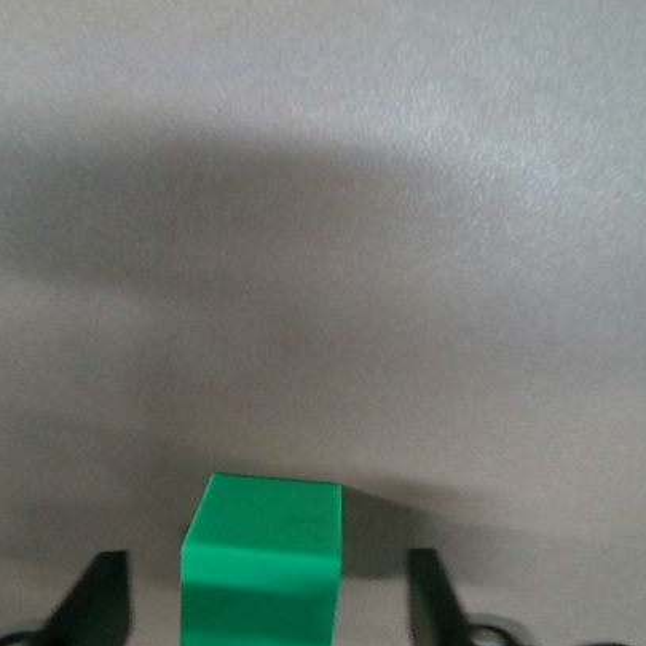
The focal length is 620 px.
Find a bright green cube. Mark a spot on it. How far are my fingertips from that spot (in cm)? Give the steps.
Where the fingertips would meet: pixel (267, 571), depth ≈ 16.4 cm
Bright green cube: pixel (263, 544), depth ≈ 13.3 cm
Forward = object depth − fingertip depth = 13.3 − 16.4 = -3.1 cm
Right of the fingertips ≈ 0.1 cm
Down from the fingertips ≈ -1.7 cm
Distance = √(forward² + right² + down²) = √((-3.1)² + 0.1² + (-1.7)²) = 3.5 cm
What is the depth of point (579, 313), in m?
0.143
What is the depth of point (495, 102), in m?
0.131
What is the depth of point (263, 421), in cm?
15.5
